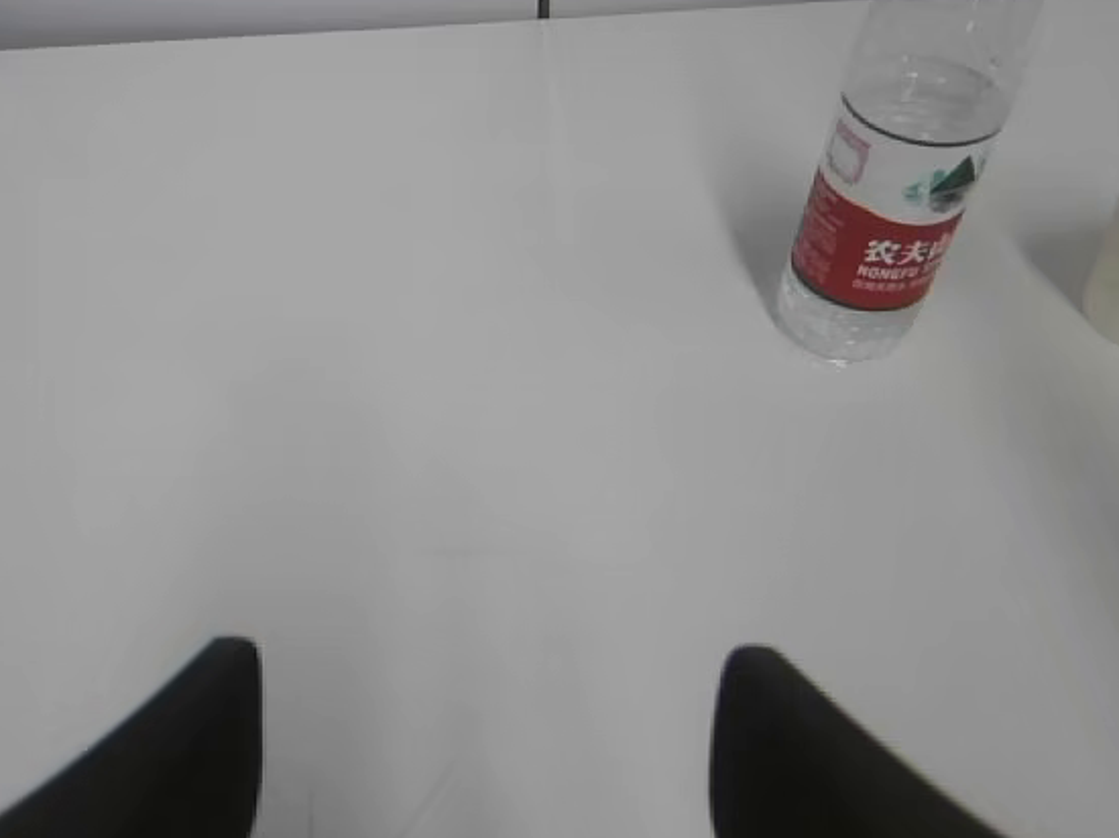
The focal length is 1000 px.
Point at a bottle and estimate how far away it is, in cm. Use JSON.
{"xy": [886, 212], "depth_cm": 39.8}
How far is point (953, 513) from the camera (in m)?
0.409
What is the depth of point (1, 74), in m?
0.637
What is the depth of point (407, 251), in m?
0.521
